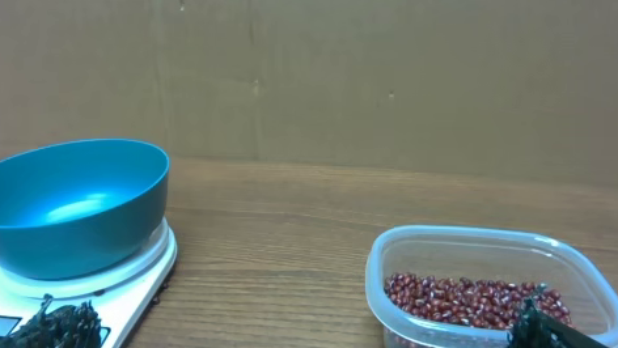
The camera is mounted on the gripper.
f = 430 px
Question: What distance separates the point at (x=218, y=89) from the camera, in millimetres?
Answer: 616

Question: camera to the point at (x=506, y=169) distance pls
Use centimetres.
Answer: 59.6

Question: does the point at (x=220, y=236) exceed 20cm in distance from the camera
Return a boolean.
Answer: True

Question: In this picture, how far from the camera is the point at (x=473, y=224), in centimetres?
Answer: 48.9

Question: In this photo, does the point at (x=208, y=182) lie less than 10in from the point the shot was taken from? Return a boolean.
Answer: False

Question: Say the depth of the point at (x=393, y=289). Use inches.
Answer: 13.0

